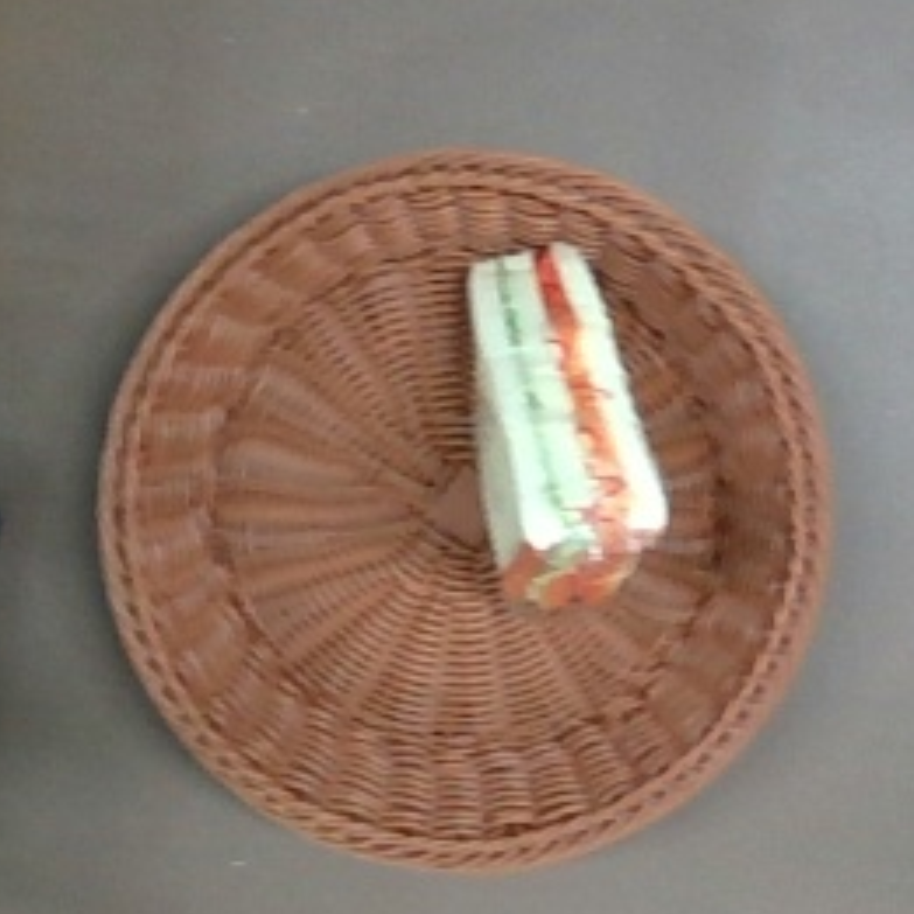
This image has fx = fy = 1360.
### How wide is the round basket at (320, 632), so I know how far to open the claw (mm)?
Approximately 292 millimetres.

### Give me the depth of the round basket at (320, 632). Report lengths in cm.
I'd estimate 59 centimetres.

